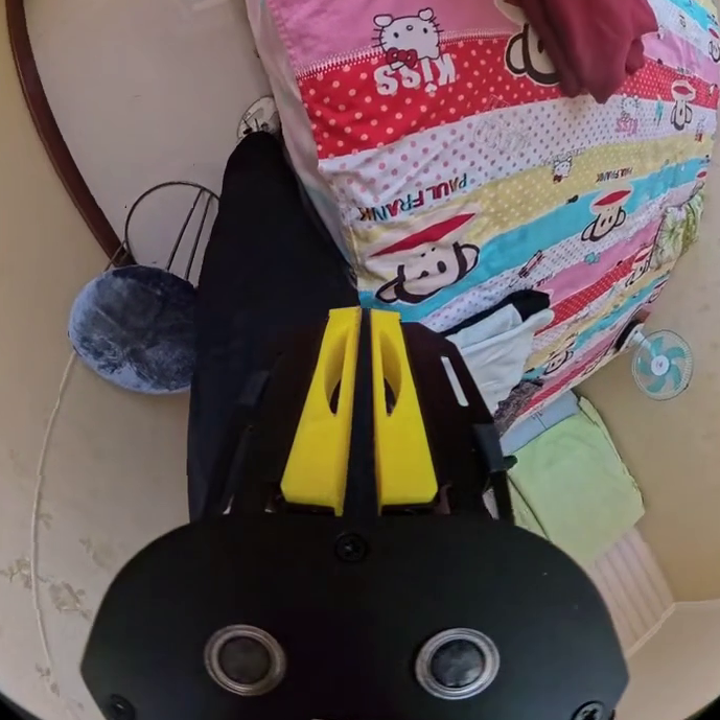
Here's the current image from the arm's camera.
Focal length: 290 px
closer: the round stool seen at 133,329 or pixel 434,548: Pixel 434,548.
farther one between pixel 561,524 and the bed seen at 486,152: Pixel 561,524.
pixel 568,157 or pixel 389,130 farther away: Pixel 568,157.
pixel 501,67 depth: 255 mm.
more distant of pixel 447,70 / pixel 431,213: Pixel 431,213.
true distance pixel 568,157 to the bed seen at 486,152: 232 mm.
